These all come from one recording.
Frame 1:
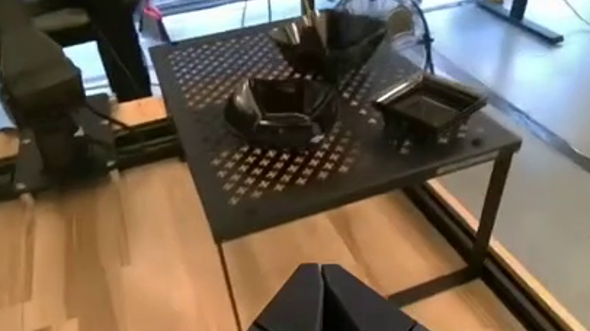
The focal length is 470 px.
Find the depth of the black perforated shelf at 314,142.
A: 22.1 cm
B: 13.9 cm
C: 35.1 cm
C
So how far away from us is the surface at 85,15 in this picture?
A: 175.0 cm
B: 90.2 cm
B
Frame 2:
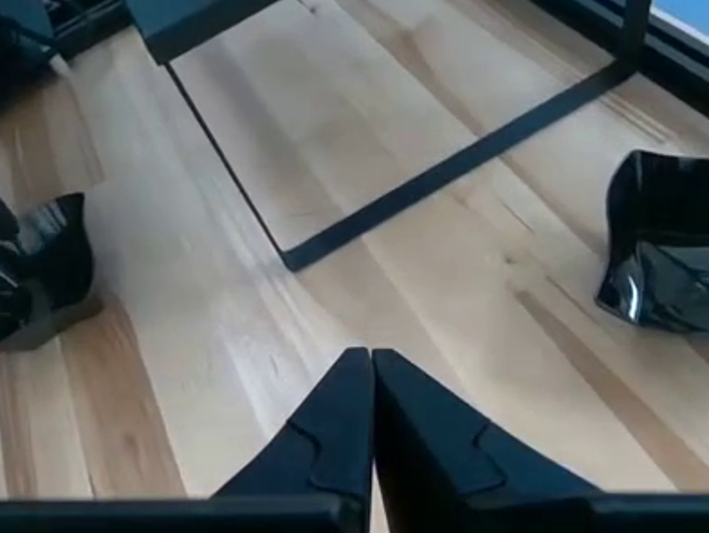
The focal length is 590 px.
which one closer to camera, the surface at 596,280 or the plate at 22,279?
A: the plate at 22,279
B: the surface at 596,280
B
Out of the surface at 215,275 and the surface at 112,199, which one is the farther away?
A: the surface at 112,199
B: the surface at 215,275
A
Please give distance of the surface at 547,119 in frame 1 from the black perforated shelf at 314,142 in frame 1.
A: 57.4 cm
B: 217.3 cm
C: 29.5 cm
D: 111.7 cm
B
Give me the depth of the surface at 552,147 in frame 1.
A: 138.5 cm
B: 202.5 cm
B
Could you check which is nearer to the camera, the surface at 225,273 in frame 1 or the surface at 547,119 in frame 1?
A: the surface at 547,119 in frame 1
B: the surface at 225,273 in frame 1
B
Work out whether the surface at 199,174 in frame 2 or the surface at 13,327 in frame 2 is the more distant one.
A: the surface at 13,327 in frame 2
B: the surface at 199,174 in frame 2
B
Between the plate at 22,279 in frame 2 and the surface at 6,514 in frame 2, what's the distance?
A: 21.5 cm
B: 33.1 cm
B
